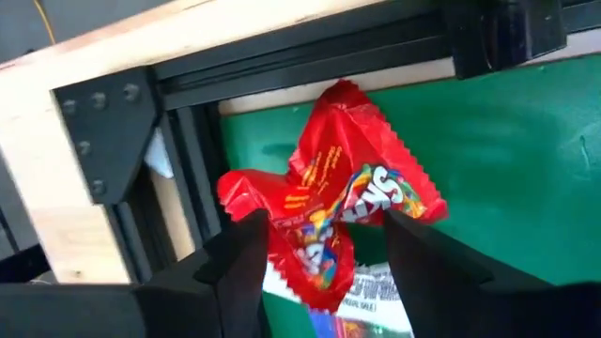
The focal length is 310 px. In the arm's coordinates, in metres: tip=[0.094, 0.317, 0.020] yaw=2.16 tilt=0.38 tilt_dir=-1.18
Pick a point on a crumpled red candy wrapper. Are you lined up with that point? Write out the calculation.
Crumpled red candy wrapper: at (343, 192)
Going straight down, the gripper lands at: (330, 224)
Offset right in the picture ≈ 0.004 m
Offset up in the picture ≈ 0.012 m
Picture right, in the arm's axes = (cos(yaw), sin(yaw)) = (cos(2.16), sin(2.16)) = (-0.556, 0.831)
Picture up, in the arm's axes = (-sin(yaw), cos(yaw)) = (-0.831, -0.556)
Move = offset right · picture right + offset up · picture up = 0.004 · (-0.556, 0.831) + 0.012 · (-0.831, -0.556) = (-0.012, -0.003) m
Goal = tip + move = (0.094, 0.317) + (-0.012, -0.003) = (0.082, 0.314) m
Distance to move = √((-0.012)² + (-0.003)²) = 0.012 m
Lined up (within 0.02 m)? 0.012 < 0.02, so yes
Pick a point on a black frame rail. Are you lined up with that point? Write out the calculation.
Black frame rail: at (310, 47)
Going straight down, the gripper lands at: (330, 224)
Offset right in the picture ≈ -0.012 m
Offset up in the picture ≈ 0.061 m
Picture right, in the arm's axes = (cos(yaw), sin(yaw)) = (cos(2.16), sin(2.16)) = (-0.556, 0.831)
Picture up, in the arm's axes = (-sin(yaw), cos(yaw)) = (-0.831, -0.556)
Move = offset right · picture right + offset up · picture up = -0.012 · (-0.556, 0.831) + 0.061 · (-0.831, -0.556) = (-0.044, -0.044) m
Goal = tip + move = (0.094, 0.317) + (-0.044, -0.044) = (0.050, 0.273) m
Distance to move = √((-0.044)² + (-0.044)²) = 0.062 m
Lined up (within 0.02 m)? 0.062 ≥ 0.02, so no
